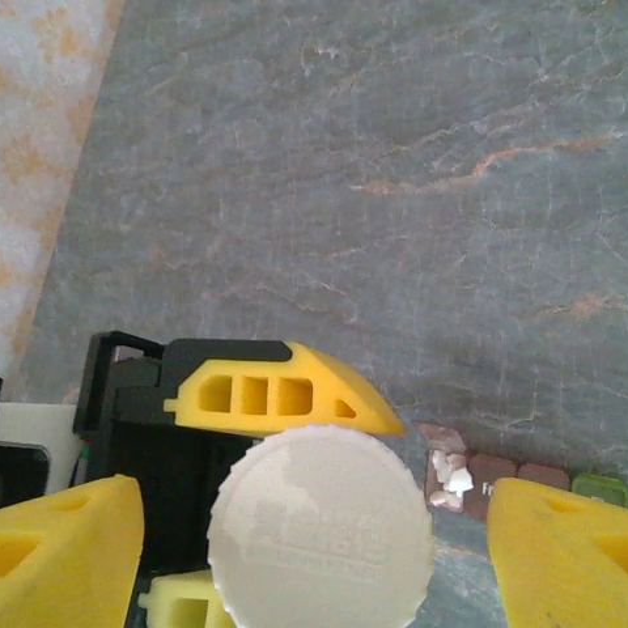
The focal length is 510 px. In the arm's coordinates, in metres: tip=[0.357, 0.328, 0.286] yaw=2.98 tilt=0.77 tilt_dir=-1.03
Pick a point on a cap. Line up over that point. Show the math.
Cap: at (322, 534)
Where the gripper would land: (316, 502)
Gap right in the image: about 0.002 m
Gap up in the image: about -0.006 m
Image right, in the arm's axes = (cos(yaw), sin(yaw)) = (cos(2.98), sin(2.98)) = (-0.987, 0.161)
Image up, in the arm's axes = (-sin(yaw), cos(yaw)) = (-0.161, -0.987)
Move = gap right * image right + gap up * image up = 0.002 * (-0.987, 0.161) + (-0.006) * (-0.161, -0.987) = (-0.001, 0.006) m
Target = tip + move = (0.357, 0.328) + (-0.001, 0.006) = (0.356, 0.334) m
Distance to move = sqrt((-0.001)^2 + 0.006^2) = 0.006 m
Lined up to begin with (within 0.02 m)? 0.006 < 0.02, so yes
